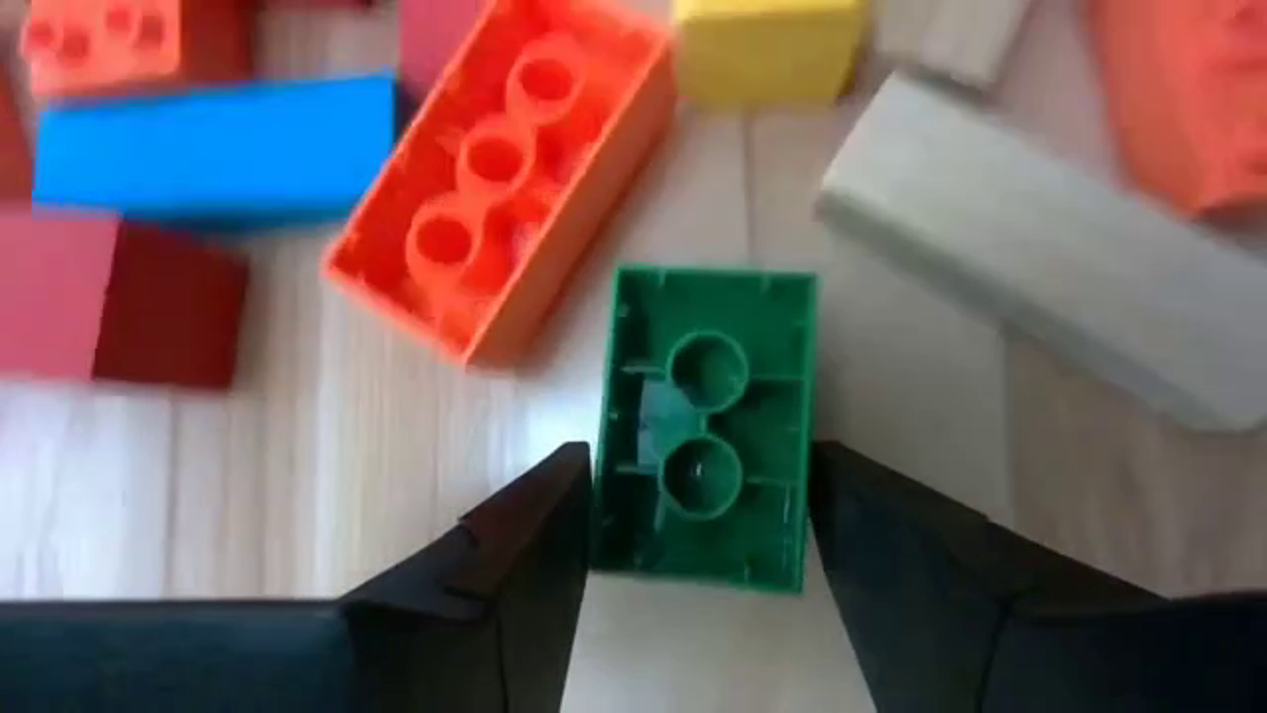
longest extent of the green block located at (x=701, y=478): 0.046m
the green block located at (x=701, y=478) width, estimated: 0.031m
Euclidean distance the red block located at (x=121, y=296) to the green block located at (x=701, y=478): 0.101m
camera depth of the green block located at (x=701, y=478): 0.097m
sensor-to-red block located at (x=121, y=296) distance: 0.107m
